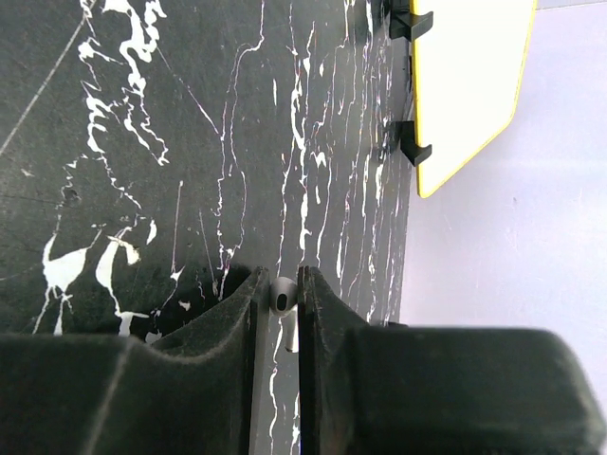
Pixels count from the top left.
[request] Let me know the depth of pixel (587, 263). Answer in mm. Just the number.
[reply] 522
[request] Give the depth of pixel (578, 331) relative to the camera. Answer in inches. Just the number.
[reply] 20.5
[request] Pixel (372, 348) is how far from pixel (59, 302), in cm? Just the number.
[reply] 7.1
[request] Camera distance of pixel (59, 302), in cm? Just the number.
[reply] 7.6
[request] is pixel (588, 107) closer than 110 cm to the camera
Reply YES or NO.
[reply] YES
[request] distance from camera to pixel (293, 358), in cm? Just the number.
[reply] 19.5
